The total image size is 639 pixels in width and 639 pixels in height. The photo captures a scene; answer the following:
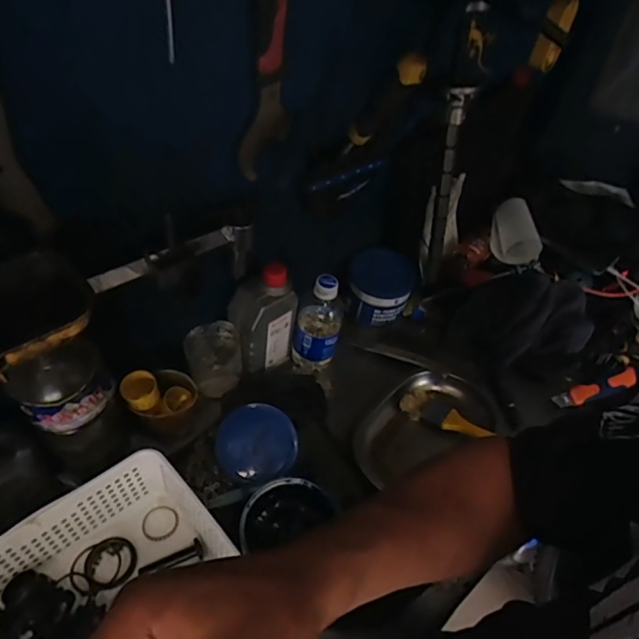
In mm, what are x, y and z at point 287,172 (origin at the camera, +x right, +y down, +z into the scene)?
(-35, -161, 557)

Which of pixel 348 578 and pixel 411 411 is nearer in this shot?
pixel 348 578

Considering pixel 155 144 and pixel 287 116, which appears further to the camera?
pixel 287 116

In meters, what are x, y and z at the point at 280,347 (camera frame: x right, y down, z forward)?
(-0.054, 0.038, 0.695)

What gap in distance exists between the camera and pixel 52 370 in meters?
0.432

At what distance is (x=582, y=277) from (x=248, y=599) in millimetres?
762

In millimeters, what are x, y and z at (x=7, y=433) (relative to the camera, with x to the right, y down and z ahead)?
(-281, 102, 457)

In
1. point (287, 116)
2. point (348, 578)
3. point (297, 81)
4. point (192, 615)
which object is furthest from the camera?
point (297, 81)

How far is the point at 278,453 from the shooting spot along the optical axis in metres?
0.619

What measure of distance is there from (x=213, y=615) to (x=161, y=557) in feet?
1.210

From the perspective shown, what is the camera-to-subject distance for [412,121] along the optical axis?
2.111ft

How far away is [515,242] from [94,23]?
2.115 ft

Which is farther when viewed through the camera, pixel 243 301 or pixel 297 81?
pixel 297 81

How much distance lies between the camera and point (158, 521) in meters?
0.562

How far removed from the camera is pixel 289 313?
662mm

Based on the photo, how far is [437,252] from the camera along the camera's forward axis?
2.572ft

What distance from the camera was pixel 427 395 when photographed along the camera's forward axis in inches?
28.36

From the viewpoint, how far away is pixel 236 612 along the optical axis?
21.3cm

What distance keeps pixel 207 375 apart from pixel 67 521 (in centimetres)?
23.1

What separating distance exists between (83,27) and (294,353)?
18.92 inches

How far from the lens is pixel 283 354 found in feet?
2.391

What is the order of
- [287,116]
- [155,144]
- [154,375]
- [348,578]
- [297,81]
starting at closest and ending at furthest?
1. [348,578]
2. [155,144]
3. [287,116]
4. [154,375]
5. [297,81]

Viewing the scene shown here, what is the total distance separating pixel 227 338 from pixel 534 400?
1.429 ft
